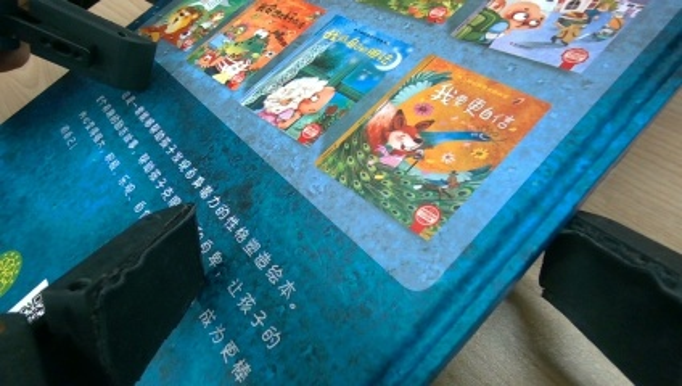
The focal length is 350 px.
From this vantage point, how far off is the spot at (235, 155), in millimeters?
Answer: Roughly 117 mm.
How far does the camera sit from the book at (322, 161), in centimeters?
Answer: It's roughly 10.5 cm from the lens.
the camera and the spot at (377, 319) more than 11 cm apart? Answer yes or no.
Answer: no
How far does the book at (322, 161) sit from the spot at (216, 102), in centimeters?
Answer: I get 5.1 cm.
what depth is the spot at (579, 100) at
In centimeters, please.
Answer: It's 9.2 cm away.
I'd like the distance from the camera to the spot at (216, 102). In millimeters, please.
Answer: Roughly 127 mm.
